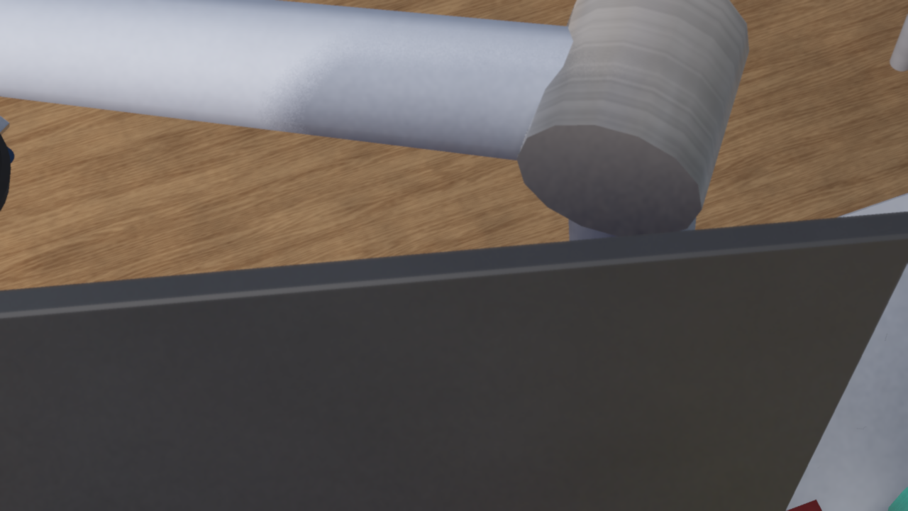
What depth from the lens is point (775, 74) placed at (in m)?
1.995

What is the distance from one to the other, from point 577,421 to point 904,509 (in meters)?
0.317

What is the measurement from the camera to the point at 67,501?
483 millimetres

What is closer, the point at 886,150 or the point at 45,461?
the point at 45,461

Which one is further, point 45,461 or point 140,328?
point 45,461

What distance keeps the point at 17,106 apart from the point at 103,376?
5.464 feet

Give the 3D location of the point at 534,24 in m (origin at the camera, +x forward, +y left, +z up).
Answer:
(0.544, -0.029, 0.083)

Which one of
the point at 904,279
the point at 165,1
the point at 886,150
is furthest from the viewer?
the point at 886,150

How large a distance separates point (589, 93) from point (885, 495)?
469 millimetres

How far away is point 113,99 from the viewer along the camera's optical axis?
601 mm

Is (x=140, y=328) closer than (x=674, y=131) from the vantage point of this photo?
Yes

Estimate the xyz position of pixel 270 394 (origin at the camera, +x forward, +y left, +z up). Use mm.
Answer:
(429, 52, -40)

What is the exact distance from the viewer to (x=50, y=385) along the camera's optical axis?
0.411 m

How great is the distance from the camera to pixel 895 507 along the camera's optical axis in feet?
2.380

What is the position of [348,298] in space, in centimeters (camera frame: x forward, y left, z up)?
(38.4, 2.7, -1.1)

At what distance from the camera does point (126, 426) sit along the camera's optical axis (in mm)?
439

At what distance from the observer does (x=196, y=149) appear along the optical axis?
1.949 meters

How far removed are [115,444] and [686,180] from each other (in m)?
0.204

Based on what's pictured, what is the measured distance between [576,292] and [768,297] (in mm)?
54

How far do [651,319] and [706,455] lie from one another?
107mm

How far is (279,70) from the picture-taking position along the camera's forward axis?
1.847 feet

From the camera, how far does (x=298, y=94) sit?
56.3 cm

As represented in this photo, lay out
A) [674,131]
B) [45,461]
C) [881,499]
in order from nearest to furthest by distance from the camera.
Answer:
[45,461], [674,131], [881,499]
